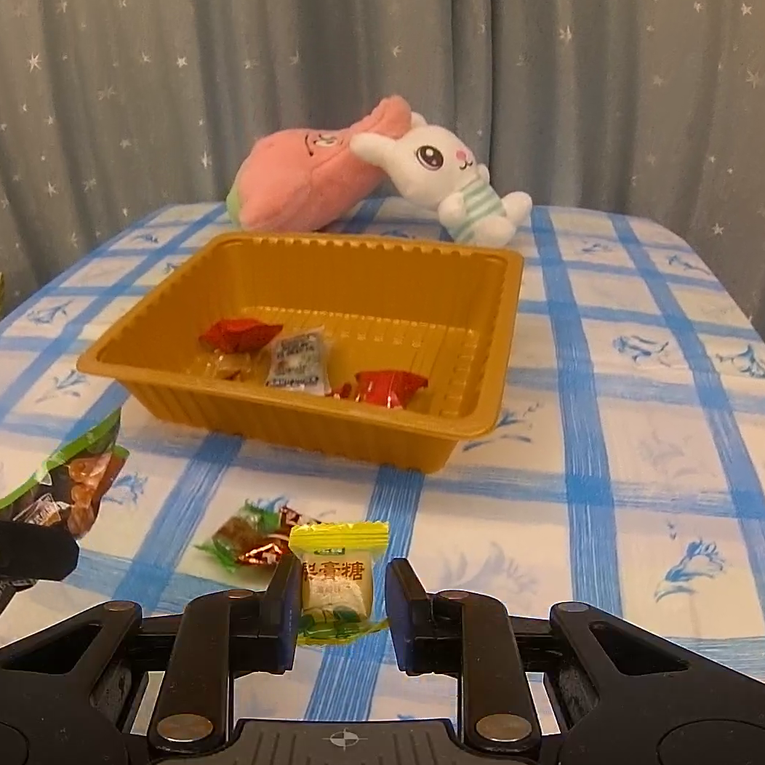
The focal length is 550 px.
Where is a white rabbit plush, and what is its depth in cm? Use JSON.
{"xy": [431, 169], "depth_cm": 48.2}
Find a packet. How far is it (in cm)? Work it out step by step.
Position in the image: (338, 555)
Edge pixels: (338, 523), (342, 643)
Size in pixels = sqrt((342 - 338)^2 + (643 - 523)^2) = 120 px
Real size ≈ 3.2 cm
Depth = focal length * real size / size in pixels = 550 * 3.2 / 120 = 14.7 cm
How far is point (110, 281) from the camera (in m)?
0.577
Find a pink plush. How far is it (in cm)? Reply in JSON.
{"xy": [298, 178], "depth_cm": 53.0}
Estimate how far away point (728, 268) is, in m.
0.684
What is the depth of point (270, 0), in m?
0.596
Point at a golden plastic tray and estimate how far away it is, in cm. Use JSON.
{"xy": [423, 306], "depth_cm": 42.7}
